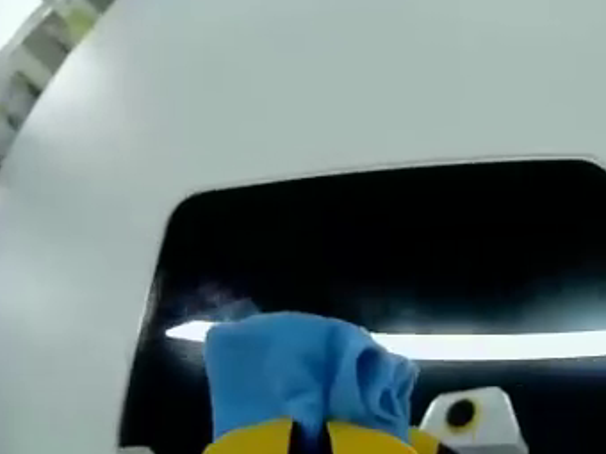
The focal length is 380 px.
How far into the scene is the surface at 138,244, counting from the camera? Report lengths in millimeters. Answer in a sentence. Along the camera's viewing axis, the surface at 138,244 is 223 mm out.
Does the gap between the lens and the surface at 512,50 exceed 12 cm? yes
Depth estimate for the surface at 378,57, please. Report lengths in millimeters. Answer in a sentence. In this image, the depth of the surface at 378,57 is roughly 216 mm.
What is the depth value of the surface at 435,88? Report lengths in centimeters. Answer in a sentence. Seen from the camera, the surface at 435,88 lies at a depth of 18.6 cm.
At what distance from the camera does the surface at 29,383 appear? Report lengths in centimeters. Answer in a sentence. The camera is separated from the surface at 29,383 by 21.4 cm.
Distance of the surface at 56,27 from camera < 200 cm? no
